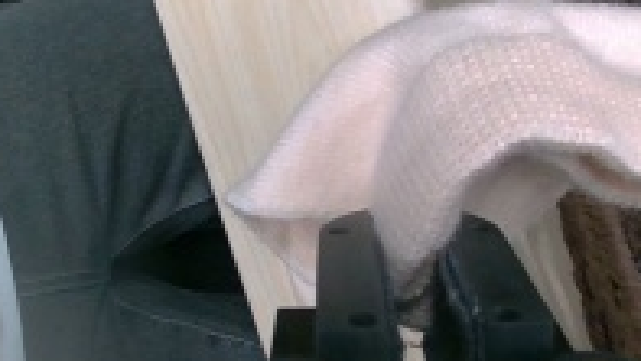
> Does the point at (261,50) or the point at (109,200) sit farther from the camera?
The point at (109,200) is the more distant one.
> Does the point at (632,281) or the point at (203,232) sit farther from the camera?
The point at (203,232) is the more distant one.
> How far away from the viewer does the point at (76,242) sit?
Approximately 477 mm.
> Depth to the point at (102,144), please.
Close to 472 mm.
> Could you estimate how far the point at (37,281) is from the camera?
It's 467 mm away.
